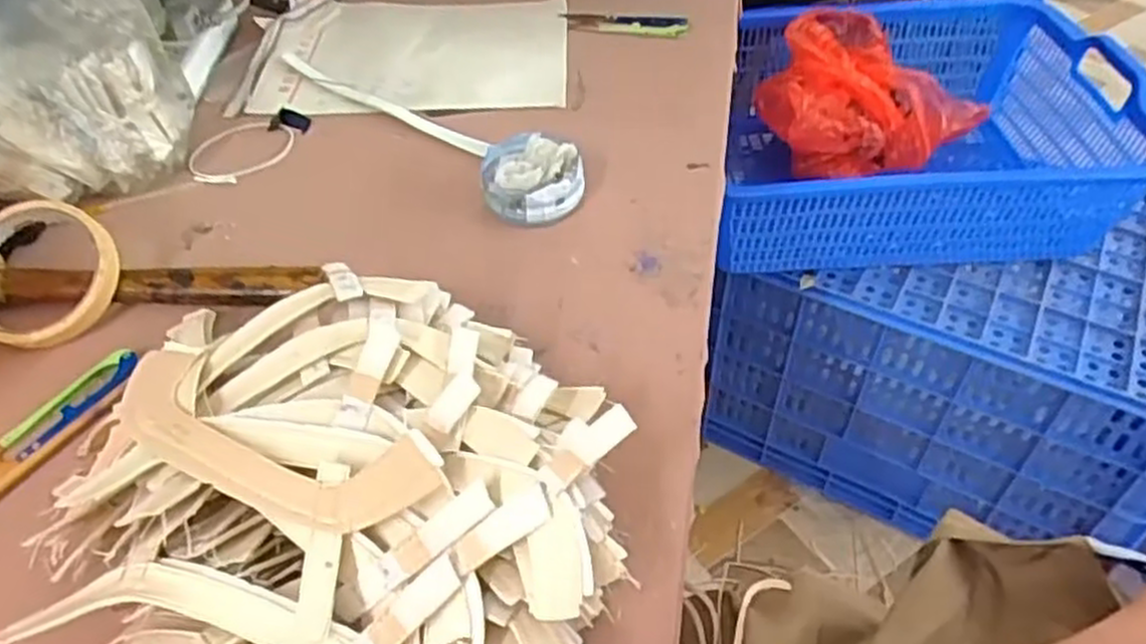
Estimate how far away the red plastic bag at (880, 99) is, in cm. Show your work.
Endpoints: (754, 107), (987, 107)
Actual span ≈ 29.9 cm
Span in the image = 987 - 754 = 233 px
Focal length ≈ 800 px
Depth = focal length × actual span / span in the image = 800 × 29.9 / 233 = 102.7 cm
